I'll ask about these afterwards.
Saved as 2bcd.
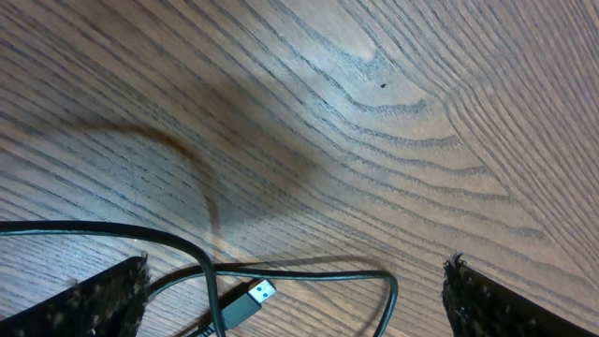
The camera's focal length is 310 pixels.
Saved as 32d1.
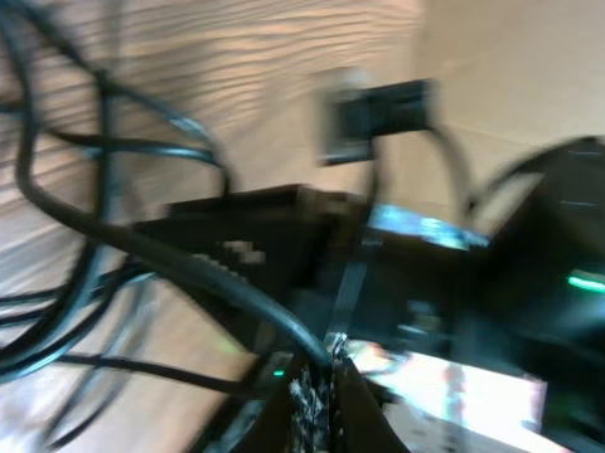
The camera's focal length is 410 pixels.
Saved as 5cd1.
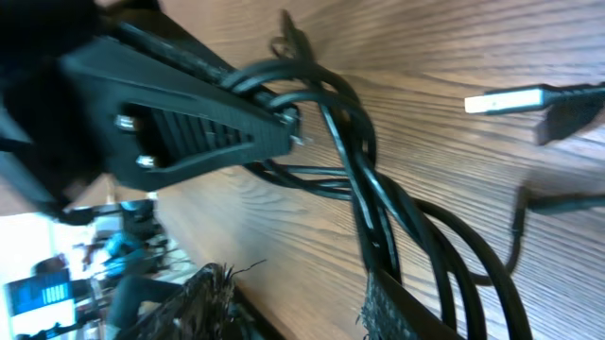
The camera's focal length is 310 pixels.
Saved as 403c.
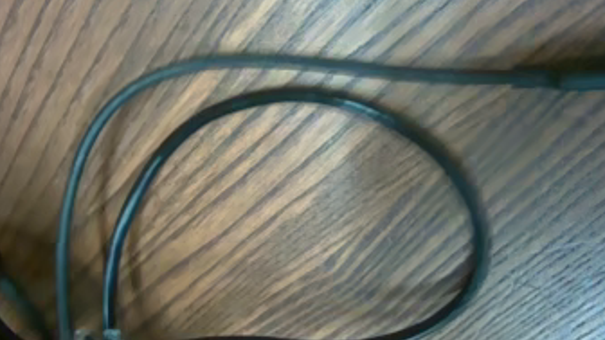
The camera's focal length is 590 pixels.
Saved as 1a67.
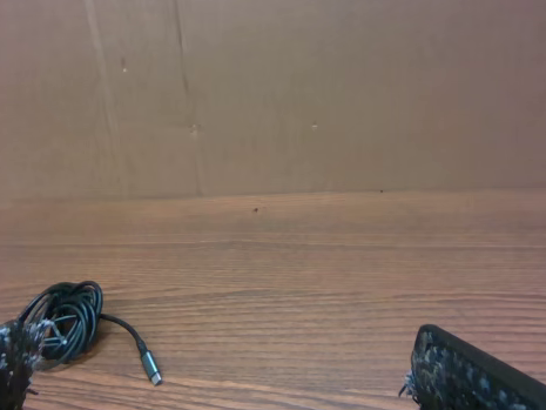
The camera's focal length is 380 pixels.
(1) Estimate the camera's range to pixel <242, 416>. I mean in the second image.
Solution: Depth: 43.6 centimetres.
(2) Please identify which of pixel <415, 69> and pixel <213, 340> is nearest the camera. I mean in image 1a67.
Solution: That's pixel <213, 340>.
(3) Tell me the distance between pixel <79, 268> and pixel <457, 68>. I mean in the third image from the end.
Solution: Around 378.6 centimetres.
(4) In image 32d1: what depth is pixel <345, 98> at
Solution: 16.6 centimetres or so.
